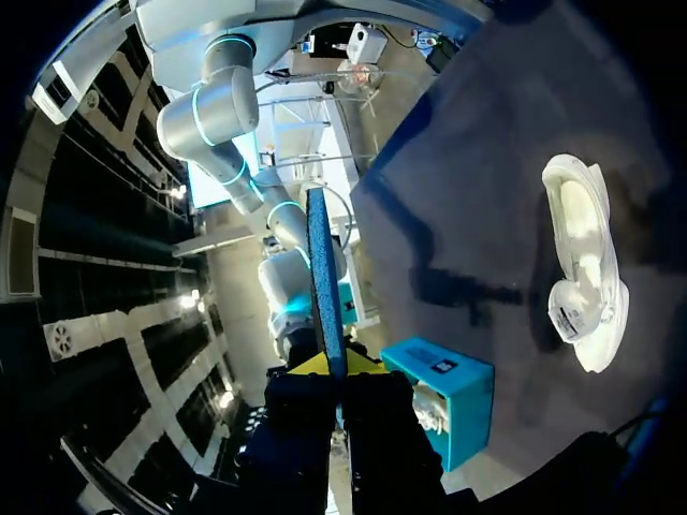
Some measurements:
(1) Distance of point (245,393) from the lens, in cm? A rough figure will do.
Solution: 671 cm.
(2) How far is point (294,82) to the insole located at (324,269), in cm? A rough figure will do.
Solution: 335 cm.
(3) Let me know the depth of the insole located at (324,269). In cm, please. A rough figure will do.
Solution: 9 cm.
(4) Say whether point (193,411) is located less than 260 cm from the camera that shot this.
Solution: No.
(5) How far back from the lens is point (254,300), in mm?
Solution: 6799 mm.
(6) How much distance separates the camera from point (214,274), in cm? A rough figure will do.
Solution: 650 cm.
